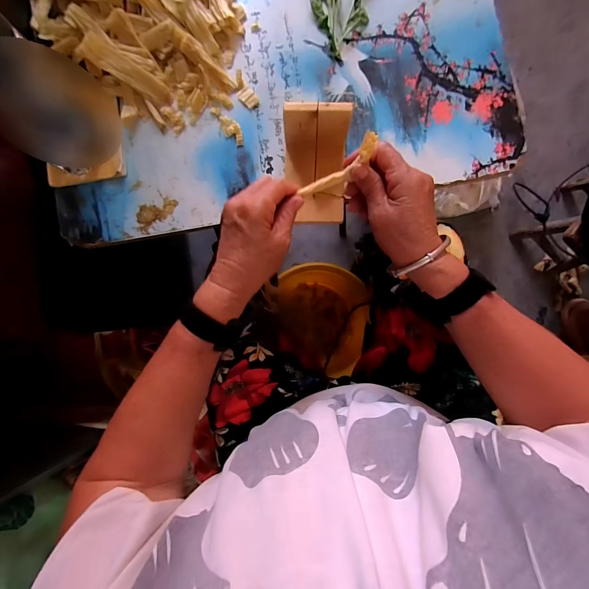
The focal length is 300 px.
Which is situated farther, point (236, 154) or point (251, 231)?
point (236, 154)

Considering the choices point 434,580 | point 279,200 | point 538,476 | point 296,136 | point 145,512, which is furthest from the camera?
point 296,136

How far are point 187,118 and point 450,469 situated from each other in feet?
1.519

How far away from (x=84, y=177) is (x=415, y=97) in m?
0.441

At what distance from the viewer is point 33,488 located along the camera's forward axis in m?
0.478

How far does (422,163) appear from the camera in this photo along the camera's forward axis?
38.9 cm

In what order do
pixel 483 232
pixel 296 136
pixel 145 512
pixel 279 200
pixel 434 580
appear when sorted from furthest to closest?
1. pixel 483 232
2. pixel 296 136
3. pixel 279 200
4. pixel 145 512
5. pixel 434 580

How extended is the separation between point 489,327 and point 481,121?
286 millimetres

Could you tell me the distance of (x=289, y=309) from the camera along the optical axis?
729mm

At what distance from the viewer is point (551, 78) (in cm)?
93.4

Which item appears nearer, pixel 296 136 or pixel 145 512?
pixel 145 512

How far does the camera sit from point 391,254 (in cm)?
30.1

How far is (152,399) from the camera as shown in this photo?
272mm

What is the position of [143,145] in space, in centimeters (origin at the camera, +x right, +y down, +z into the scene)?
(-19.7, -19.4, 39.2)

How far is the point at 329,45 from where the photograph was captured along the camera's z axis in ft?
1.301

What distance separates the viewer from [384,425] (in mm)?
290

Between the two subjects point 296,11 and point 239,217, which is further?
point 296,11

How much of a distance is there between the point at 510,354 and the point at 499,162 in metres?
0.262

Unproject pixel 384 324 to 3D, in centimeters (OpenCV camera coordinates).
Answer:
(13.6, 4.5, 45.7)

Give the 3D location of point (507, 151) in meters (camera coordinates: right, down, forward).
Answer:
(0.275, -0.185, 0.389)

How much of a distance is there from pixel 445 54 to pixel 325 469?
1.686 ft

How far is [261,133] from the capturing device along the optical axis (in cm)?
39.2

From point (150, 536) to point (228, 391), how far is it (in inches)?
10.44
